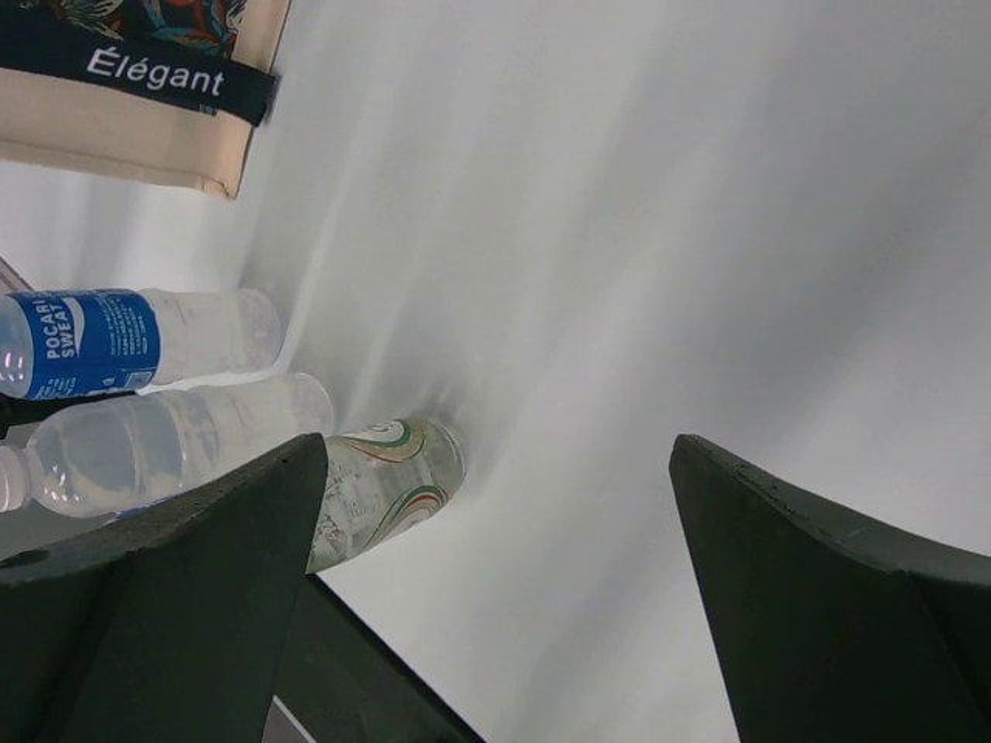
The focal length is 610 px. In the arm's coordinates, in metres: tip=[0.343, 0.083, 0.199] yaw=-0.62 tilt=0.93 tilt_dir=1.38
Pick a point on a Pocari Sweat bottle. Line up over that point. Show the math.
Pocari Sweat bottle: at (70, 344)
Going straight down, the gripper lands at: (678, 382)
Offset right in the image ≈ -0.303 m
Offset up in the image ≈ 0.022 m
Image right, in the arm's axes = (cos(yaw), sin(yaw)) = (cos(-0.62), sin(-0.62)) = (0.814, -0.581)
Image up, in the arm's axes = (-sin(yaw), cos(yaw)) = (0.581, 0.814)
Move = offset right × image right + offset up × image up = -0.303 × (0.814, -0.581) + 0.022 × (0.581, 0.814) = (-0.234, 0.194) m
New position = tip + move = (0.343, 0.083) + (-0.234, 0.194) = (0.109, 0.277) m
Distance to move = √((-0.234)² + 0.194²) = 0.304 m
Lined up before moving (within 0.02 m)? 0.304 ≥ 0.02, so no
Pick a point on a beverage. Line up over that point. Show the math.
Beverage: at (394, 472)
Going straight down, the gripper lands at: (678, 382)
Offset right in the image ≈ -0.135 m
Offset up in the image ≈ -0.048 m
Image right, in the arm's axes = (cos(yaw), sin(yaw)) = (cos(-0.62), sin(-0.62)) = (0.814, -0.581)
Image up, in the arm's axes = (-sin(yaw), cos(yaw)) = (0.581, 0.814)
Move = offset right × image right + offset up × image up = -0.135 × (0.814, -0.581) + (-0.048) × (0.581, 0.814) = (-0.138, 0.039) m
New position = tip + move = (0.343, 0.083) + (-0.138, 0.039) = (0.205, 0.122) m
Distance to move = √((-0.138)² + 0.039²) = 0.143 m
Lined up before moving (within 0.02 m)? 0.143 ≥ 0.02, so no
